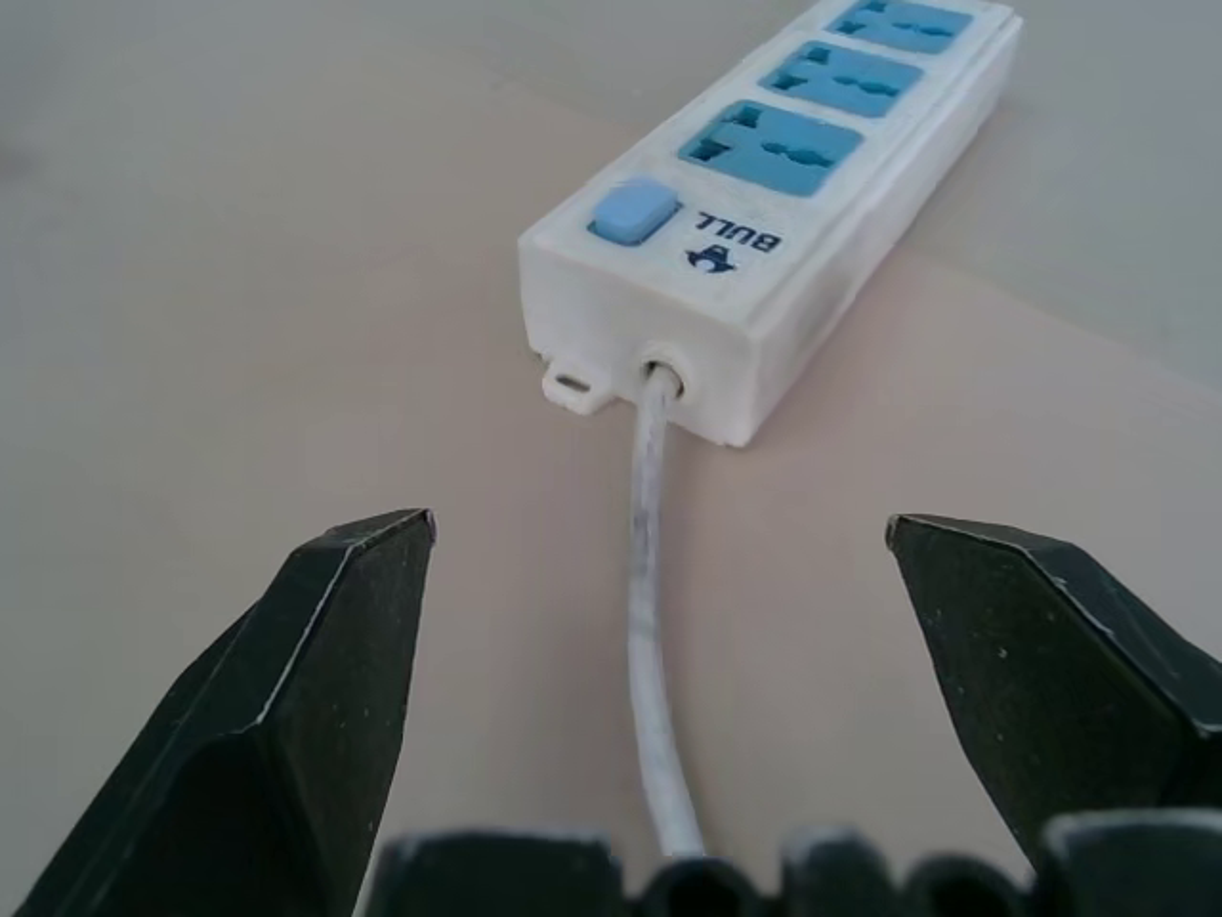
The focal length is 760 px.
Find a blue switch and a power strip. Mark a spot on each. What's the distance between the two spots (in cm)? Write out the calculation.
Blue switch: pixel (638, 205), depth ≈ 16.0 cm
Power strip: pixel (715, 253), depth ≈ 15.5 cm
Difference across the image ≈ 1.9 cm
Depth difference = 16.0 − 15.5 = 0.5 cm
Total distance = √(difference across the image² + depth difference²) = √(1.9² + 0.5²) = 2.0 cm
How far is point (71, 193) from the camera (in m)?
0.231
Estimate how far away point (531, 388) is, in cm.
18.4
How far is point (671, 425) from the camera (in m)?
0.177
